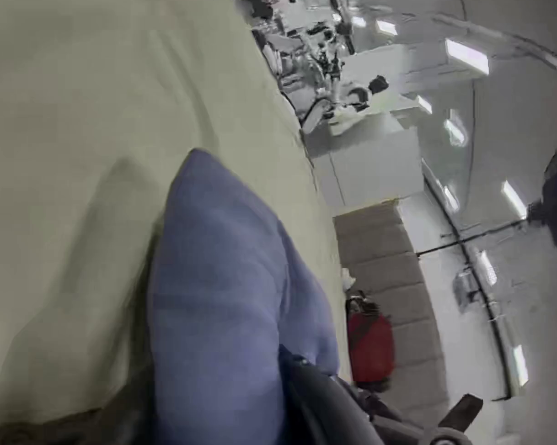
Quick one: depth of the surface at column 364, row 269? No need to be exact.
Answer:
111 cm.
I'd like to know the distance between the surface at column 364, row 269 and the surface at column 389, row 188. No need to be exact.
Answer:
269 cm.
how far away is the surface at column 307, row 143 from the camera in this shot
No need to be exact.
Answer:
366 cm.
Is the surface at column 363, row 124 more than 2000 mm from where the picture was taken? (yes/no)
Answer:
Yes.
